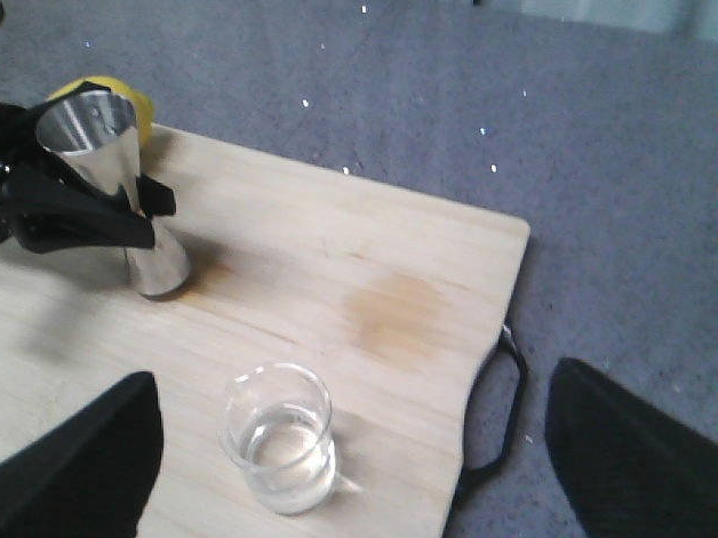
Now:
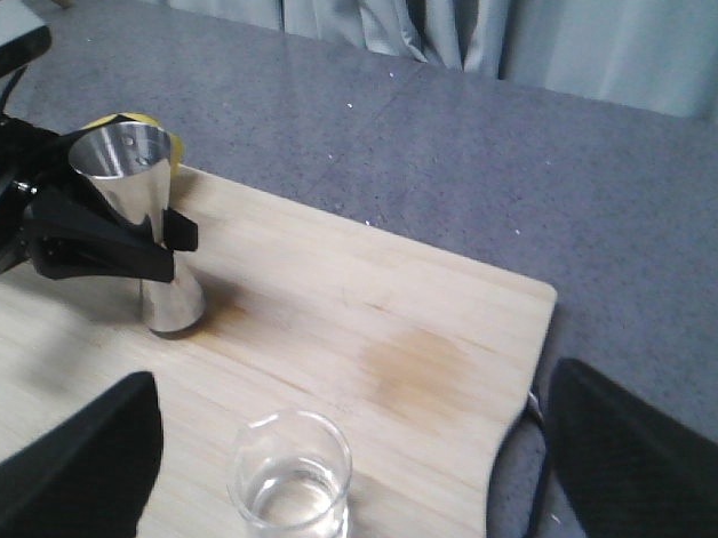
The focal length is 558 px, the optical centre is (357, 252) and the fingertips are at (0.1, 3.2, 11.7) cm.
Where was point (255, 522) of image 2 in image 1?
[249, 467]
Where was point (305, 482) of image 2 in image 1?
[294, 425]
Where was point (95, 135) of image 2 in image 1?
[58, 109]
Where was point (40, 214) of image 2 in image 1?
[16, 192]
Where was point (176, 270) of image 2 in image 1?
[157, 235]
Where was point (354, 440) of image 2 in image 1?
[340, 383]
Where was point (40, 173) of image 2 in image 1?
[12, 148]
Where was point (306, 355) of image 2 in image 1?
[291, 307]
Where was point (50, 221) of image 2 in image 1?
[27, 198]
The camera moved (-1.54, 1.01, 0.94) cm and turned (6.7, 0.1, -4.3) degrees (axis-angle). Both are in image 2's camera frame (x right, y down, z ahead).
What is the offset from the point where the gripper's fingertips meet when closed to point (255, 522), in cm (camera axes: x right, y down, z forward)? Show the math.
In image 1: (249, 467)
Lens distortion: small
Without the rotation = (249, 467) rotated by (-6.7, -0.1, 4.3) degrees = (223, 536)
Shift in x = 223 - 255 = -32 px
Pixels from centre = 223 - 357 = -134 px
Depth = (focal length · move right - pixels from centre · move ahead) / shift = (558 · (-1.54) - (-134) · 0.94) / (-32) = (-859.32 - (-125.96)) / (-32) = -733.36 / (-32) = 22.9 cm
Right of the camera = (x - centre x) · depth / focal length = (255 - 357) · 22.9 / 558 = -4.2 cm
Down from the camera = (y - centre y) · depth / focal length = (522 - 252) · 22.9 / 558 = 11.1 cm
Offset = (right, down, depth) - fingertips = (-4.2, 11.1, 22.9) - (0.1, 3.2, 11.7) = (-4.3, 7.9, 11.2) cm
Between the fingers? no
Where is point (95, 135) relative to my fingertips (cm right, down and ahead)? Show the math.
In image 1: (58, 109)
Lens distortion: small
Without the rotation = (58, 109) rotated by (-6.7, -0.1, 4.3) degrees = (73, 155)
Shift in x = 73 - 95 = -22 px
Pixels from centre = 73 - 357 = -284 px
Depth = (focal length · move right - pixels from centre · move ahead) / shift = (558 · (-1.54) - (-284) · 0.94) / (-22) = (-859.32 - (-266.96)) / (-22) = -592.36 / (-22) = 26.9 cm
Right of the camera = (x - centre x) · depth / focal length = (95 - 357) · 26.9 / 558 = -12.6 cm
Down from the camera = (y - centre y) · depth / focal length = (135 - 252) · 26.9 / 558 = -5.6 cm
Offset = (right, down, depth) - fingertips = (-12.6, -5.6, 26.9) - (0.1, 3.2, 11.7) = (-12.7, -8.8, 15.2) cm
Between the fingers? no
